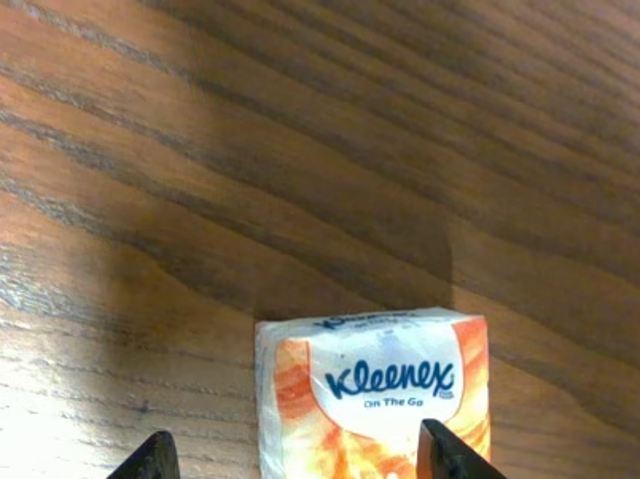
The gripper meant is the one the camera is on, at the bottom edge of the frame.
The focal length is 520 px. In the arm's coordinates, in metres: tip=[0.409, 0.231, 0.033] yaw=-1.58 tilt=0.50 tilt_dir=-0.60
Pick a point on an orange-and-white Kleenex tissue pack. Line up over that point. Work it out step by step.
Orange-and-white Kleenex tissue pack: at (365, 373)
Spot straight below the gripper: (252, 432)
Error right in the image ~ 0.023 m
Error up in the image ~ 0.015 m
Image right, in the arm's axes = (cos(yaw), sin(yaw)) = (cos(-1.58), sin(-1.58)) = (-0.009, -1.000)
Image up, in the arm's axes = (-sin(yaw), cos(yaw)) = (1.000, -0.009)
Move = error right * image right + error up * image up = 0.023 * (-0.009, -1.000) + 0.015 * (1.000, -0.009) = (0.015, -0.023) m
Target = tip + move = (0.409, 0.231) + (0.015, -0.023) = (0.424, 0.208) m
Distance to move = sqrt(0.015**2 + (-0.023)**2) = 0.027 m
Lined up to begin with (within 0.02 m)? 0.027 >= 0.02, so no
